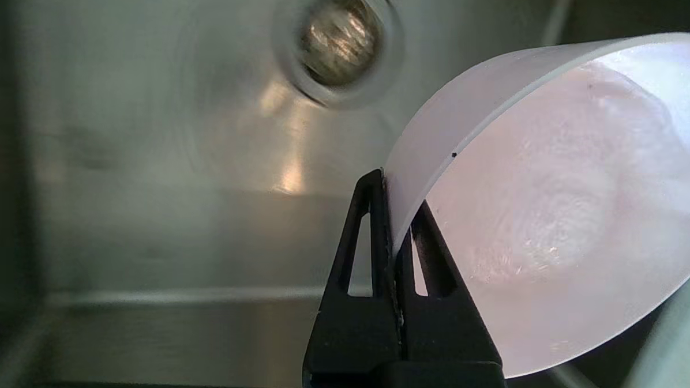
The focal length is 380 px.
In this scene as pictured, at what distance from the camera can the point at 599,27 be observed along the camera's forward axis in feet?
1.258

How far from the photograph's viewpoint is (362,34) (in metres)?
0.351

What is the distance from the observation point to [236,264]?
1.274 ft

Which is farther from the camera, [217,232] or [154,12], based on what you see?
[217,232]

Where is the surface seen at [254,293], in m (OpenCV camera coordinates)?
(-0.097, 0.107, 0.399)

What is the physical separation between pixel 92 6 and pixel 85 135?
0.321ft

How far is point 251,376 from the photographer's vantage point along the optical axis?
12.50 inches

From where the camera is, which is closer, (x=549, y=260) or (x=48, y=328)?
(x=549, y=260)

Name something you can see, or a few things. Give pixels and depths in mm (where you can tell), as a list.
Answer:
- drain (337, 40): 345 mm
- small pale pink bowl (555, 219)

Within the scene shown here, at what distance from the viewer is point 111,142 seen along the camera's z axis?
31.2 cm

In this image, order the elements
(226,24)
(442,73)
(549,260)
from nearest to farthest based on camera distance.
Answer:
(549,260) < (226,24) < (442,73)

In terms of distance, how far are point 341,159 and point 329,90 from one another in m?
0.072

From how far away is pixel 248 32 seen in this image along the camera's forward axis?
12.53 inches

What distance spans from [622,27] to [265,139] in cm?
36.4

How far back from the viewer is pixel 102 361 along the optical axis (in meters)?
0.309

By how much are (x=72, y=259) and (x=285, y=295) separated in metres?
0.201

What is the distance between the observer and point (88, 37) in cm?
28.2

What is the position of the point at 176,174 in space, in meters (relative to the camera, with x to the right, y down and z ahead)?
(-0.153, -0.017, 0.341)
